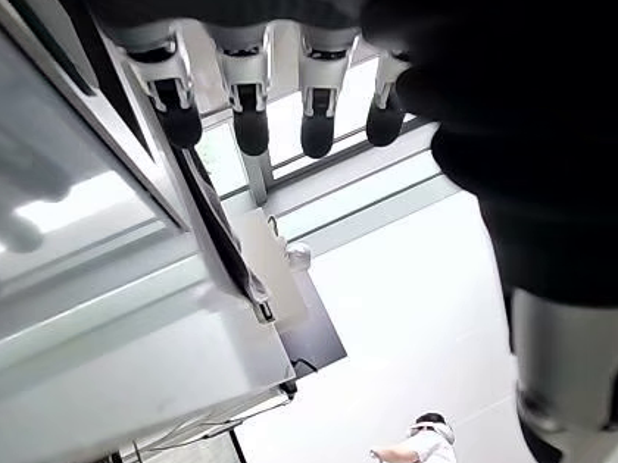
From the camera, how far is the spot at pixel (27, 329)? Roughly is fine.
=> 0.15 m.
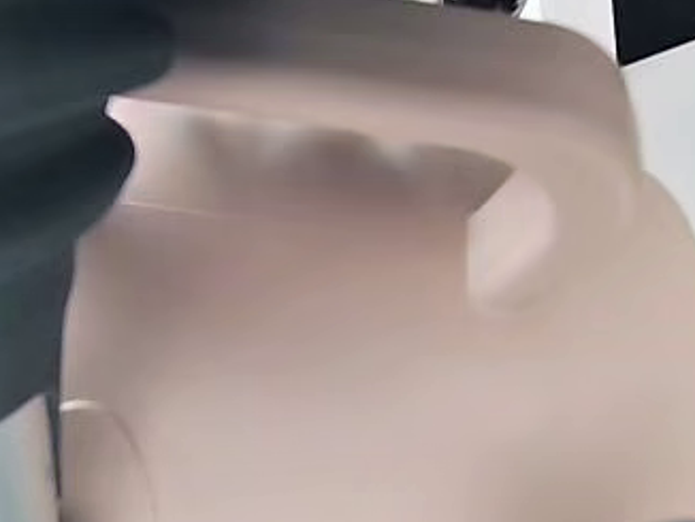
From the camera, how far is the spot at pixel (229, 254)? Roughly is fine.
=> 0.10 m.
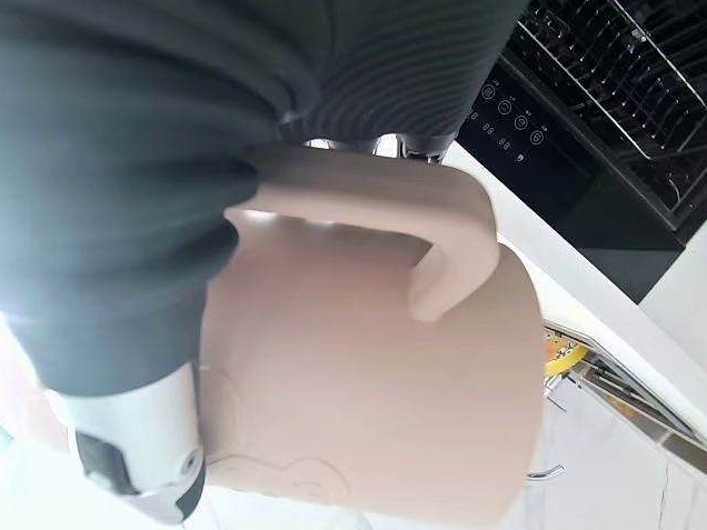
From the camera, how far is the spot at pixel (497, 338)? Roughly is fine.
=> 0.10 m.
